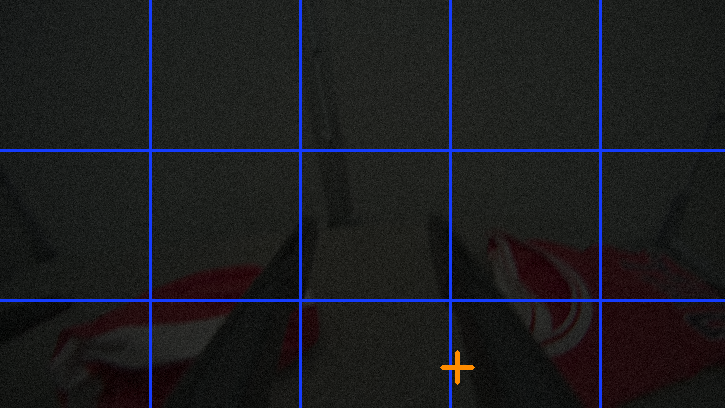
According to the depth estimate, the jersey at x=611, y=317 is 23.8 centimeters from the camera.
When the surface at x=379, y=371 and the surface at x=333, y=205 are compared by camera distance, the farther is the surface at x=333, y=205.
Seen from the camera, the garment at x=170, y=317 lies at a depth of 21.9 centimeters.
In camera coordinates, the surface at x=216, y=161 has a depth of 69.0 centimeters.
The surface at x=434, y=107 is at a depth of 63.1 centimeters.
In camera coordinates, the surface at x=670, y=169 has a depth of 66.9 centimeters.
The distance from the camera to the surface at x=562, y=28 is 56.4 centimeters.
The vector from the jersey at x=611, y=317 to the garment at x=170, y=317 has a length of 37.3 centimeters.
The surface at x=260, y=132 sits 65.9 centimeters from the camera.
